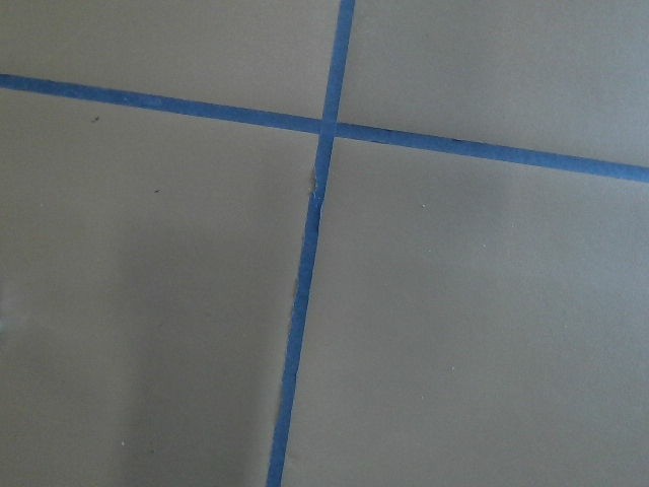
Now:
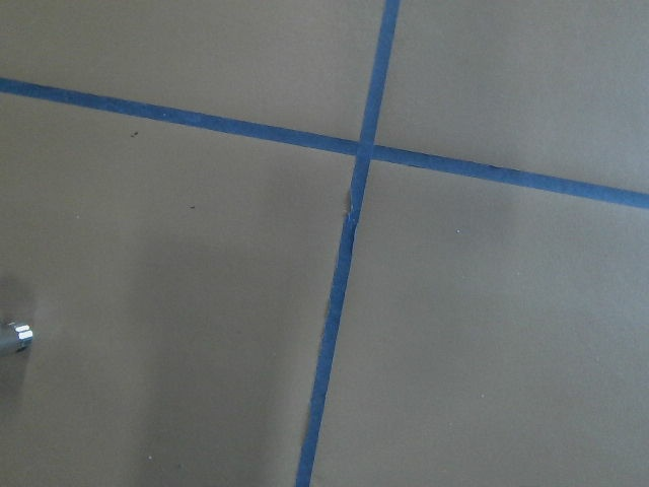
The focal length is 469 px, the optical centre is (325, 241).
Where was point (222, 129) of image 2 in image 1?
[184, 111]
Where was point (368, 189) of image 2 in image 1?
[333, 167]
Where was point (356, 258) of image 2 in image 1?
[323, 236]
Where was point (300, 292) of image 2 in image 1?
[268, 273]
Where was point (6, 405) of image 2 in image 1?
out of view
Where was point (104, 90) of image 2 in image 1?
[64, 76]
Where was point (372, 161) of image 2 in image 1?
[336, 139]
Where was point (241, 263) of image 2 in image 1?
[208, 245]
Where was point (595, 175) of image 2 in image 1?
[559, 145]
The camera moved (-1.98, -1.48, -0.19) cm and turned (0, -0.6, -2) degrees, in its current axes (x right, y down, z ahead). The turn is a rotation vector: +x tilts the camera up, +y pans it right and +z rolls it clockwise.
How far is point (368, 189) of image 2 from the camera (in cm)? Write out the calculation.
In image 1: (333, 167)
Lens distortion: small
Corrected for the turn = (333, 167) rotated by (0, 0.6, 2) degrees = (340, 167)
Shift in x = 340 - 368 = -28 px
Pixels from centre = 340 - 325 = 15 px
Depth = (focal length · move right - pixels from centre · move ahead) / shift = (469 · (-1.98) - 15 · (-0.19)) / (-28) = (-928.62 - (-2.85)) / (-28) = -925.77 / (-28) = 33.1 cm
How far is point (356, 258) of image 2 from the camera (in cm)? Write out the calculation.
In image 1: (323, 236)
Lens distortion: small
Corrected for the turn = (323, 236) rotated by (0, 0.6, 2) degrees = (328, 236)
Shift in x = 328 - 356 = -28 px
Pixels from centre = 328 - 325 = 3 px
Depth = (focal length · move right - pixels from centre · move ahead) / shift = (469 · (-1.98) - 3 · (-0.19)) / (-28) = (-928.62 - (-0.57)) / (-28) = -928.05 / (-28) = 33.1 cm
